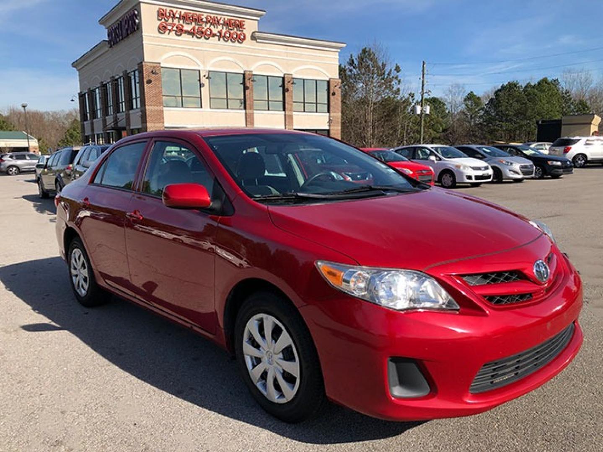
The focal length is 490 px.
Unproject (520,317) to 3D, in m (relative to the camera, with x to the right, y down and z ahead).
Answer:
(1.06, 0.44, 2.38)

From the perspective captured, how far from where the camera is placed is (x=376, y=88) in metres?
46.9

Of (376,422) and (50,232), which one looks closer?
(376,422)

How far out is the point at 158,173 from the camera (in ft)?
12.7

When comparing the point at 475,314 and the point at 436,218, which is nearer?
the point at 475,314

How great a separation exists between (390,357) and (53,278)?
17.0 ft

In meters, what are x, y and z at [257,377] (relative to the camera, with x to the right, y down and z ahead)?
(-0.26, 0.90, 2.90)

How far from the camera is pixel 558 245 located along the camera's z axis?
23.0 ft

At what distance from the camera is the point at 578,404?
289cm

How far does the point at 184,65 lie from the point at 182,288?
33387 millimetres

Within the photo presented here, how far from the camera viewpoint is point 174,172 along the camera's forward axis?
12.2 ft

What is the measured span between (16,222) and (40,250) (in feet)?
12.4

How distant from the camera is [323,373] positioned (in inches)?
97.5

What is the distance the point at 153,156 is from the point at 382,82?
1802 inches

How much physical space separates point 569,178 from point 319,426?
2063 cm

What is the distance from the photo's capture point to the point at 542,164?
1981 cm

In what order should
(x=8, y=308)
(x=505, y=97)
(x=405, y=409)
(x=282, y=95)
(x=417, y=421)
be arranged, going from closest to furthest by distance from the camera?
(x=405, y=409)
(x=417, y=421)
(x=8, y=308)
(x=282, y=95)
(x=505, y=97)

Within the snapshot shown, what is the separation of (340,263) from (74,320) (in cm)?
326

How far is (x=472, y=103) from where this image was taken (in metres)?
69.7

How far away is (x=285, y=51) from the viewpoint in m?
37.9

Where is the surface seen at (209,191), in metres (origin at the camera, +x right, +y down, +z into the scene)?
(-0.61, -0.23, 3.26)

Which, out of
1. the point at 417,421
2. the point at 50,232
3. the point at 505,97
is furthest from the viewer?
the point at 505,97
